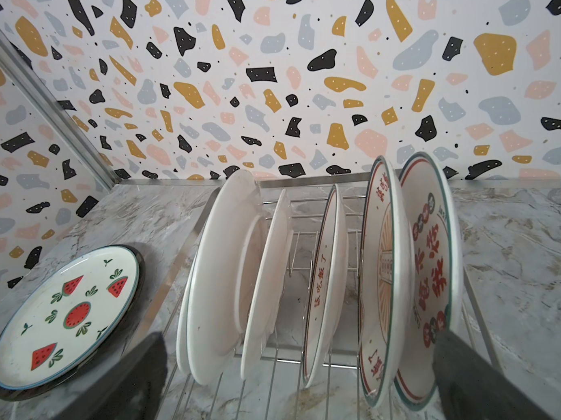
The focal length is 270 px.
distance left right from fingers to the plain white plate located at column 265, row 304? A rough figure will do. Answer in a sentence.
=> The horizontal offset in the image from the tool tip to the plain white plate located at column 265, row 304 is 3 centimeters to the left.
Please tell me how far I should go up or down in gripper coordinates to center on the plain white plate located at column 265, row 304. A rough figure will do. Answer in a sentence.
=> For the arm to point straight at the plain white plate located at column 265, row 304, its up/down shift in the end effector's frame is 9 centimeters down.
